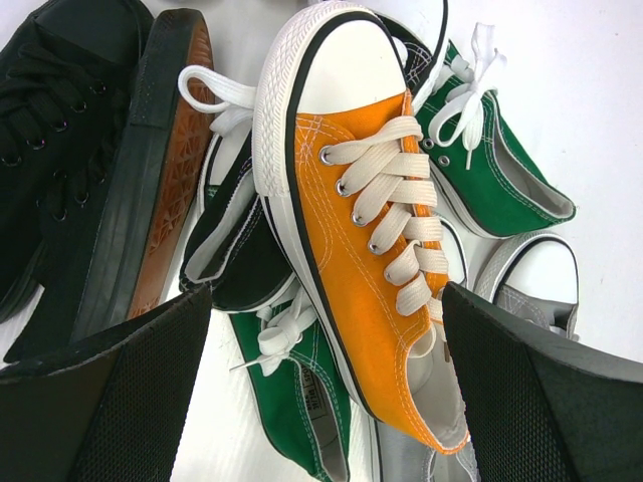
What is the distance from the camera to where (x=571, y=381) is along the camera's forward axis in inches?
2.69

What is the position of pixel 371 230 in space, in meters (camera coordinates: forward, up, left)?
(0.193, 0.007, -0.022)

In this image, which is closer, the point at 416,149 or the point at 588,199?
the point at 416,149

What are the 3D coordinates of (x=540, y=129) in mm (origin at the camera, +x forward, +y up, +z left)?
(357, 105, -195)

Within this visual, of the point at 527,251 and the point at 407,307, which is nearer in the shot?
the point at 407,307

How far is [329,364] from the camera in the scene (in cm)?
25.1

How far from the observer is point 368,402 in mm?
234

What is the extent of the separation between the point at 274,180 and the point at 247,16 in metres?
0.190

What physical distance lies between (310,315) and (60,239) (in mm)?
155

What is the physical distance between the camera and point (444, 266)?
192mm

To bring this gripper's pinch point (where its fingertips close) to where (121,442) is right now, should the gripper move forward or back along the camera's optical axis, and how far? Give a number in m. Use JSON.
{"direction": "back", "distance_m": 0.063}

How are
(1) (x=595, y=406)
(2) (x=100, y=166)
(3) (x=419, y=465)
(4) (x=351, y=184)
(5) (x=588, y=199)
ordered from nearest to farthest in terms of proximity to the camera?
1. (1) (x=595, y=406)
2. (4) (x=351, y=184)
3. (2) (x=100, y=166)
4. (3) (x=419, y=465)
5. (5) (x=588, y=199)

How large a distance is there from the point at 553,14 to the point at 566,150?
4.98 inches

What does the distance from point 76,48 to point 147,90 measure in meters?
0.078

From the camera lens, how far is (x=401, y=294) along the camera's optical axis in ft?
0.621

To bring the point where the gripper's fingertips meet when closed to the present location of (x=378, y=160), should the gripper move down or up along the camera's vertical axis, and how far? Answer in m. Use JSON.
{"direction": "up", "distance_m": 0.057}

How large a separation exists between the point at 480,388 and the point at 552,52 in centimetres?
37.1

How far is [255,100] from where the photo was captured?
18.4 cm

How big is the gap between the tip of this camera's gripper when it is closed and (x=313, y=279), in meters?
0.057

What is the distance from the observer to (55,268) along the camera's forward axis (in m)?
0.225

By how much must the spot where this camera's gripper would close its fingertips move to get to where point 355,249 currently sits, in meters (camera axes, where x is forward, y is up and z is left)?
(0.047, 0.016, -0.016)

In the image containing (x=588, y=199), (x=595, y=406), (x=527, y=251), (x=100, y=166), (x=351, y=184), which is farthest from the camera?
(x=588, y=199)

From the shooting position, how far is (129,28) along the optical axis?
0.252m

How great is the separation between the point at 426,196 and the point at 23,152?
22.5cm

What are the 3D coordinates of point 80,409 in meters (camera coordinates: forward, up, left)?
(0.072, -0.031, 0.046)

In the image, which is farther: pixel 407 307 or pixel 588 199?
pixel 588 199

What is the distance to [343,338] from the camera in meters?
0.221
